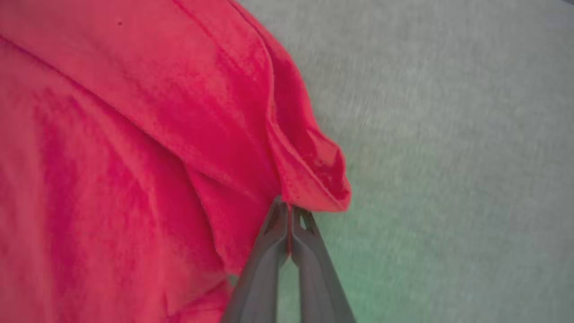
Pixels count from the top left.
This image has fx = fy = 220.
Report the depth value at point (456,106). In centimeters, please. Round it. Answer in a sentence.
The depth is 14 centimeters.
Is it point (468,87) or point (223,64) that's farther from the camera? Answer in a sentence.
The farther one is point (468,87).
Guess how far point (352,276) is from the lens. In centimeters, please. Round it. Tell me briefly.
Around 12 centimeters.
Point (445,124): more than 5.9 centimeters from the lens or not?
yes
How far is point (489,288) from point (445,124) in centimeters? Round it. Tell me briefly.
About 11 centimeters.
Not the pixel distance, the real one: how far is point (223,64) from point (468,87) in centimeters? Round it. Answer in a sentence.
It's about 15 centimeters.
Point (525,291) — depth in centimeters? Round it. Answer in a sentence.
Point (525,291) sits about 14 centimeters away.
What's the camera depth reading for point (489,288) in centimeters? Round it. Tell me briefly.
Depth: 14 centimeters.
